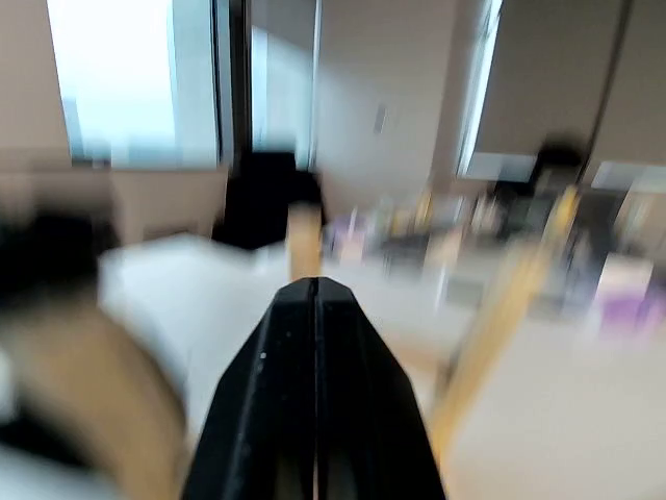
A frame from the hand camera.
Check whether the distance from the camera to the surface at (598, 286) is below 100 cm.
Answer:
yes
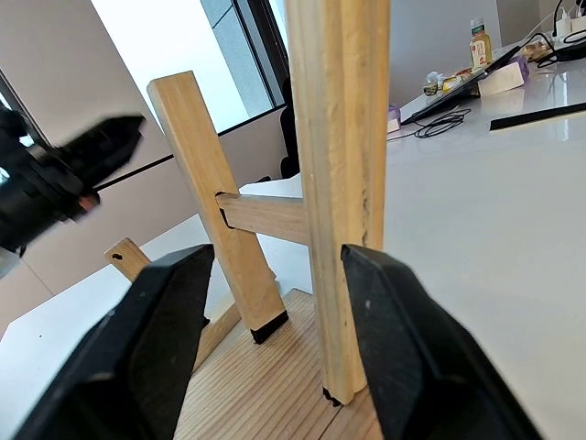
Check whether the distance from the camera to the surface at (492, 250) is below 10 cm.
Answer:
no
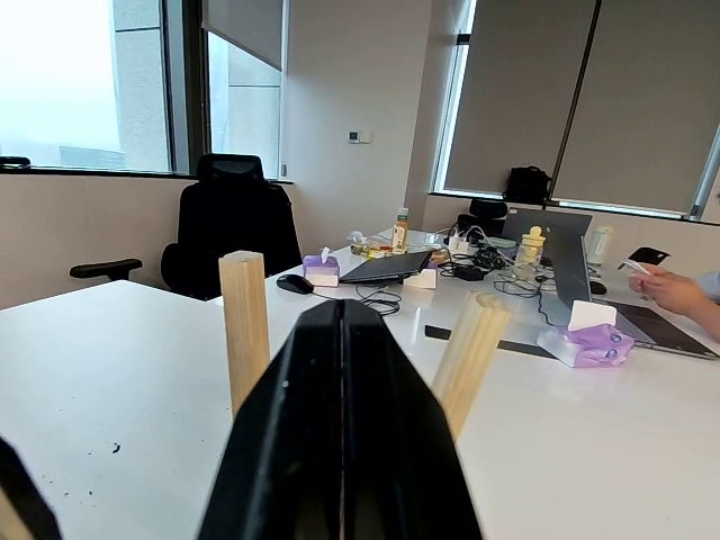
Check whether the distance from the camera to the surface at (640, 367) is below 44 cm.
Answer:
no
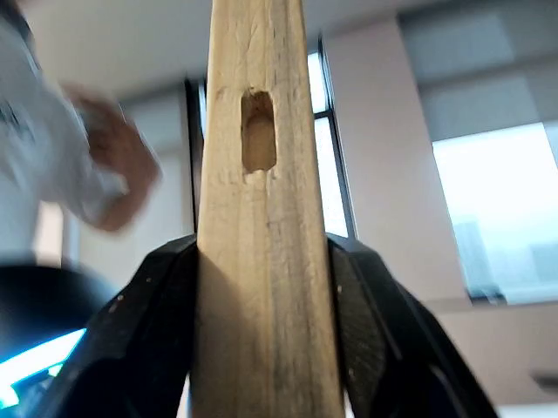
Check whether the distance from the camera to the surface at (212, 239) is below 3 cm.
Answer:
no
